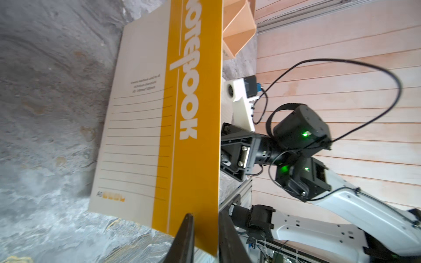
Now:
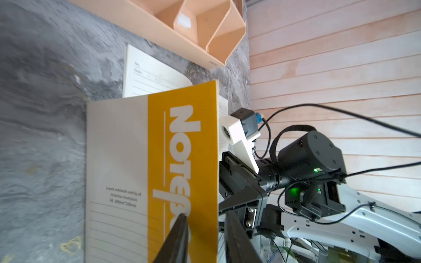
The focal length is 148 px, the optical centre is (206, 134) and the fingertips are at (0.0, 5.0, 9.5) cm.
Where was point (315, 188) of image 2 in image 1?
[303, 160]
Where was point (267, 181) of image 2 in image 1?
[260, 149]
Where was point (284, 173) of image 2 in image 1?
[277, 145]
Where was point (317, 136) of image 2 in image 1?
[308, 109]
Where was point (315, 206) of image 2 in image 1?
[303, 182]
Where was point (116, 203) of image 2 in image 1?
[137, 92]
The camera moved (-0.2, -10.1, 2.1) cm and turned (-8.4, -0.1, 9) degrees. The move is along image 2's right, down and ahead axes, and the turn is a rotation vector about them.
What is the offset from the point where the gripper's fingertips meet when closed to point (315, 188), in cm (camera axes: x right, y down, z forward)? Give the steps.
Match in image 1: (303, 160)
Lens distortion: small
Corrected for the turn = (303, 160) rotated by (8.4, 0.1, -9) degrees = (304, 123)
Shift in y = 123 - 188 = -65 px
Pixels from centre = 123 - 134 = -11 px
Depth = (focal length * move down - pixels from centre * move ahead) / shift = (148 * (-10.1) - (-11) * 2.1) / (-65) = (-1494.8 - (-23.1)) / (-65) = -1471.7 / (-65) = 22.6 cm
Right of the camera ~ 16.7 cm
Down from the camera ~ 7.7 cm
Offset = (right, down, depth) - fingertips = (16.7, 7.7, 22.6) - (0.0, 5.0, 9.5) = (16.7, 2.7, 13.1) cm
Between the fingers? no
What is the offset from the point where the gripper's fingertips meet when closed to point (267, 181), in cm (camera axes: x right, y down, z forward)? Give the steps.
Match in image 1: (260, 149)
Lens distortion: small
Corrected for the turn = (260, 149) rotated by (8.4, 0.1, -9) degrees = (260, 119)
Shift in y = 119 - 181 = -62 px
Pixels from centre = 119 - 134 = -15 px
Depth = (focal length * move down - pixels from centre * move ahead) / shift = (148 * (-10.1) - (-15) * 2.1) / (-62) = (-1494.8 - (-31.5)) / (-62) = -1463.3 / (-62) = 23.6 cm
Right of the camera ~ 9.7 cm
Down from the camera ~ 7.0 cm
Offset = (right, down, depth) - fingertips = (9.7, 7.0, 23.6) - (0.0, 5.0, 9.5) = (9.7, 2.0, 14.1) cm
Between the fingers? no
